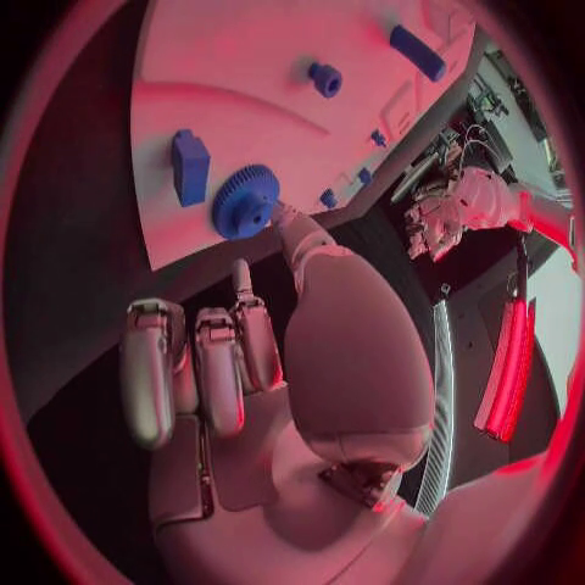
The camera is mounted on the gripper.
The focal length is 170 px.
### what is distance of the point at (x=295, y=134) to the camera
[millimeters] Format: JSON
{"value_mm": 103}

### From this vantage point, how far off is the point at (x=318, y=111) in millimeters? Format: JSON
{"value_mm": 89}

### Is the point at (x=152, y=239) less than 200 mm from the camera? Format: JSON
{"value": true}

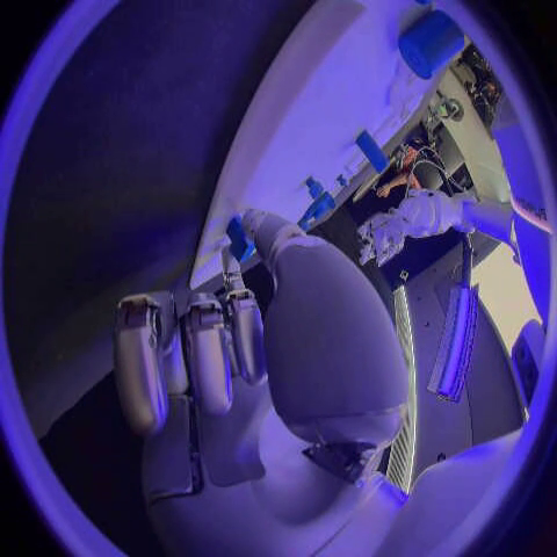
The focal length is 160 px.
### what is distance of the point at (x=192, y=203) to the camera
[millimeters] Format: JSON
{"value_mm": 85}

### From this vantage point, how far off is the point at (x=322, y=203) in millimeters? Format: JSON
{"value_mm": 264}

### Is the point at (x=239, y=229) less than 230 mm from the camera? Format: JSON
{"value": true}

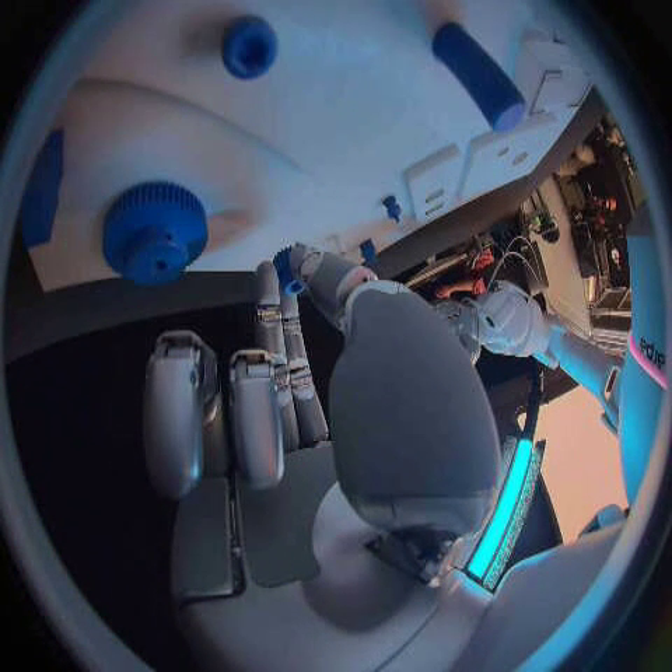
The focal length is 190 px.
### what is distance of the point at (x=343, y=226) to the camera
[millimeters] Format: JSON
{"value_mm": 181}

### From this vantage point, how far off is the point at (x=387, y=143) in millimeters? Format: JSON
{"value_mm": 90}

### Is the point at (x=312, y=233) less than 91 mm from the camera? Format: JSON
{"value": false}

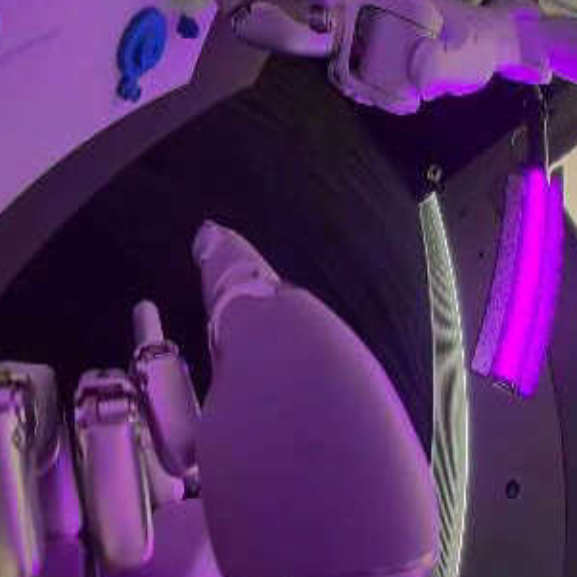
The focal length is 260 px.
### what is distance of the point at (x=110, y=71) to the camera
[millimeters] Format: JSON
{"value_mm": 176}

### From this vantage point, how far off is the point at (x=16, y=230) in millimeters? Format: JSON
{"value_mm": 157}

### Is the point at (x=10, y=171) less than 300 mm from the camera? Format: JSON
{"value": true}

